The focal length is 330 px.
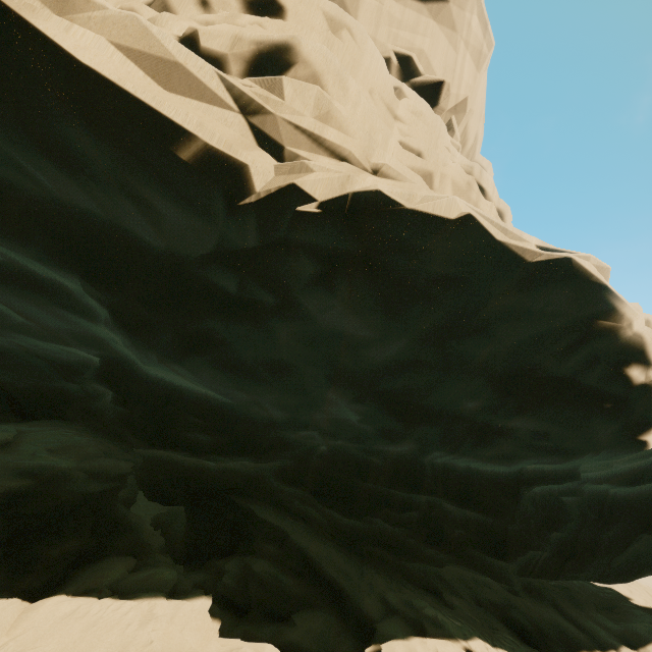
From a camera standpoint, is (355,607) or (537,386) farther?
(355,607)

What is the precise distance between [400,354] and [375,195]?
3005 millimetres

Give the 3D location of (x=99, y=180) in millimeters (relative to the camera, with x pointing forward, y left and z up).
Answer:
(4434, 3083, 1974)

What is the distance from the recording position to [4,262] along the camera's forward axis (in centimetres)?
566

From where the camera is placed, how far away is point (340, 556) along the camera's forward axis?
10.9 metres

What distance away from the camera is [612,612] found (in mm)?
13258

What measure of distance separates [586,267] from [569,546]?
12451mm

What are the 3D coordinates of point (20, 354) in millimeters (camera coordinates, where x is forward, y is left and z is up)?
(8977, 8402, -771)

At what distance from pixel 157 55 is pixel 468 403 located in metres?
7.97

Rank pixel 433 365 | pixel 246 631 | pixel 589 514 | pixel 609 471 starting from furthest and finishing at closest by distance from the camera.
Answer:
pixel 589 514
pixel 609 471
pixel 246 631
pixel 433 365

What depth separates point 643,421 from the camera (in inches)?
261

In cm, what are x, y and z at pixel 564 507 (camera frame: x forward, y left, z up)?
(1016, -745, -567)

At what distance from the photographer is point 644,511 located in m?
11.2

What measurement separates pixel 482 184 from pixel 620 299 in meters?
5.68

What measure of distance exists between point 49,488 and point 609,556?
60.1 feet

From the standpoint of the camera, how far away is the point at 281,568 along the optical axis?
10.0 meters

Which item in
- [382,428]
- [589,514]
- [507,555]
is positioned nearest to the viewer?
[382,428]

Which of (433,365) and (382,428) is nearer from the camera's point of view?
(433,365)

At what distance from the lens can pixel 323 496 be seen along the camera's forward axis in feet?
34.9

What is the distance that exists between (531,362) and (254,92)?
6602mm

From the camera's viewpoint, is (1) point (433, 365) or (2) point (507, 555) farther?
(2) point (507, 555)

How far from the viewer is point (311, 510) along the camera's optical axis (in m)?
13.1

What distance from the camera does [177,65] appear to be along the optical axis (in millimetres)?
4164
